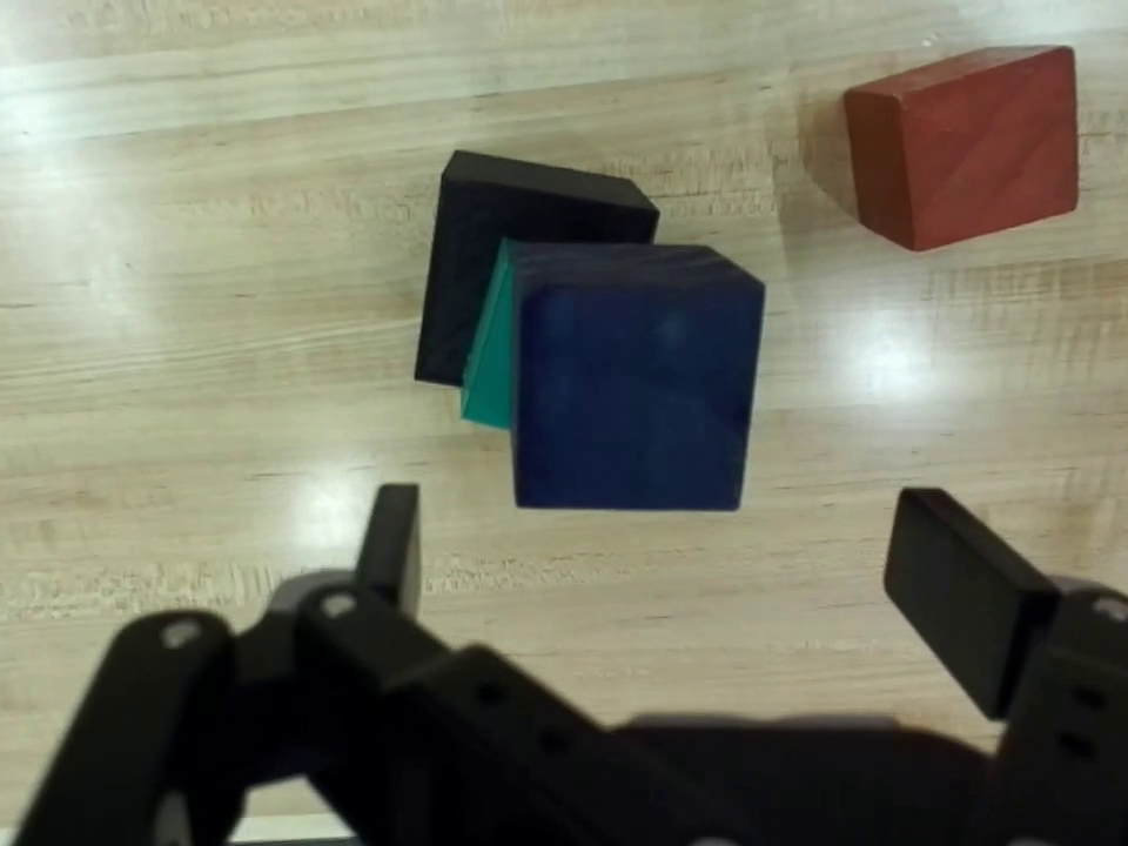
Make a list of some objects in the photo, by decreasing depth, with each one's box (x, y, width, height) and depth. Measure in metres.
1. red wooden block: [844, 47, 235, 203], 0.260 m
2. black block: [415, 150, 244, 237], 0.257 m
3. teal block: [462, 240, 51, 190], 0.230 m
4. dark blue cube: [511, 243, 254, 267], 0.178 m

